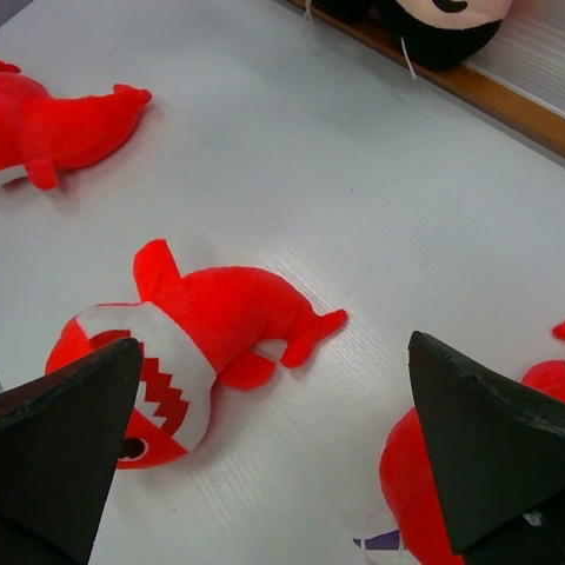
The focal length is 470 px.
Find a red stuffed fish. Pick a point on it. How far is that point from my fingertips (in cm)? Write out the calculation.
Where the fingertips would meet: pixel (273, 346), depth ≈ 14.9 cm
Red stuffed fish: pixel (197, 323), depth ≈ 31.0 cm
Forward = object depth - fingertip depth = 31.0 - 14.9 = 16.1 cm
Right of the fingertips ≈ -5.6 cm
Down from the fingertips ≈ 0.5 cm
Straight-line distance = sqrt(forward^2 + right^2 + down^2) = sqrt(16.1^2 + (-5.6)^2 + 0.5^2) = 17.1 cm
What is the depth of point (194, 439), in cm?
32.7
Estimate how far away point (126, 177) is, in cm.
48.1
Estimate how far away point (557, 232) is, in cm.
35.2
